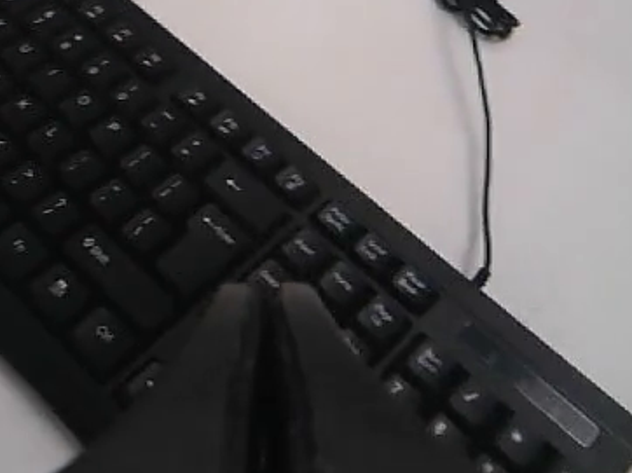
(1) Estimate the camera's range to the spot at pixel 220,323. (Unit: cm) Round it. Format: JSON
Solution: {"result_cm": 10}
(2) depth of the spot at pixel 428,327
(Unit: cm) Round it. Format: JSON
Solution: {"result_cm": 33}
(3) What's the extra depth of the spot at pixel 330,14 beyond the keyboard at 42,135? (Unit: cm) Round it. Format: JSON
Solution: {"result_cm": 10}
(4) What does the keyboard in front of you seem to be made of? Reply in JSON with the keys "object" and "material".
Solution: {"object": "keyboard", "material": "plastic"}
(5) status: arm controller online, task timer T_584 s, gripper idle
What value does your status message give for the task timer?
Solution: The task timer reads T_584 s.
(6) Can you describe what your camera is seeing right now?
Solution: A black computer keyboard lies diagonally across a pale, whitish surface, with a thin black cable running from its back edge toward a bundled coil at the top. Blurry dark shapes, probably parts of my gripper, reach in from the bottom of the view and cover some of the keys.
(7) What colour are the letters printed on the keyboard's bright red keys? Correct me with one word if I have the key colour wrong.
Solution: Black
